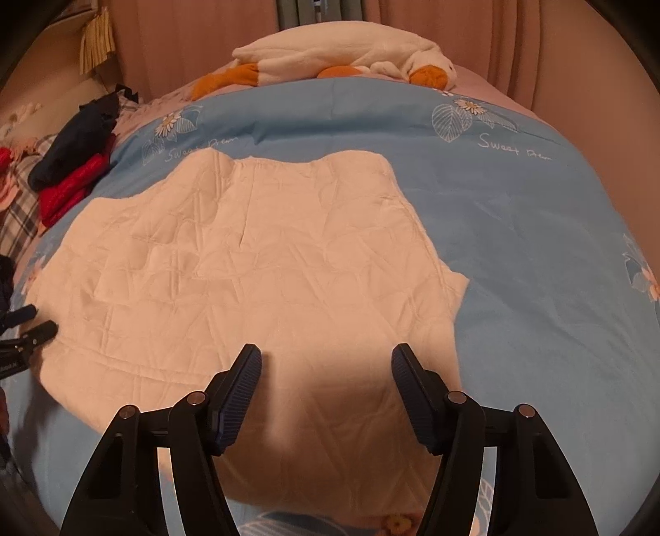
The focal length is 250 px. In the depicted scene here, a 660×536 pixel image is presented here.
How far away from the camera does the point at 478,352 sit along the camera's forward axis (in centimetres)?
11.9

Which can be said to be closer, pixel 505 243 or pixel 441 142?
pixel 505 243

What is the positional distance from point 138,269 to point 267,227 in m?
0.093

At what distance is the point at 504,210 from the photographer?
0.194 meters

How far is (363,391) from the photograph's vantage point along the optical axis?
10.1 centimetres

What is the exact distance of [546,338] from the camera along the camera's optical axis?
0.381ft

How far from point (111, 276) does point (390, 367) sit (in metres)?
0.182

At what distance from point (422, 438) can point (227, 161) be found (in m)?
0.224

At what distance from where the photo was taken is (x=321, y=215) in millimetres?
156

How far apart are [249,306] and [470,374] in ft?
0.389

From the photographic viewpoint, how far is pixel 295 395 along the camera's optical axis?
0.328 ft

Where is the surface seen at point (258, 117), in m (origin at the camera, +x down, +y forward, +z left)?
(-0.230, 0.286, 0.098)

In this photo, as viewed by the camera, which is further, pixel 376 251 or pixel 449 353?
pixel 376 251

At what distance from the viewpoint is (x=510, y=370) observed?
0.109 meters

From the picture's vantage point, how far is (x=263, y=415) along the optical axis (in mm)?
95

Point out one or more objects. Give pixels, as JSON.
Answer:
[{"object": "white plush goose", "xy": [338, 58]}]

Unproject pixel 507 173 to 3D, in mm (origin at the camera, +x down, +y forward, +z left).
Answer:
(-133, 230, -213)
